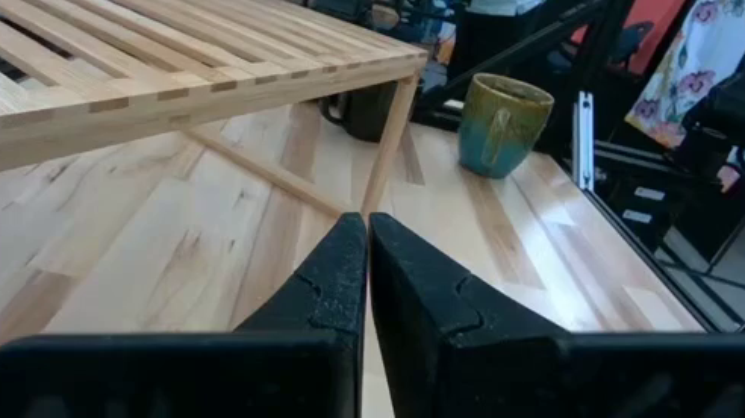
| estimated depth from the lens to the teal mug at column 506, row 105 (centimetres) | 60.6 |
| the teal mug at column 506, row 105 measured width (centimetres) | 9.9 |
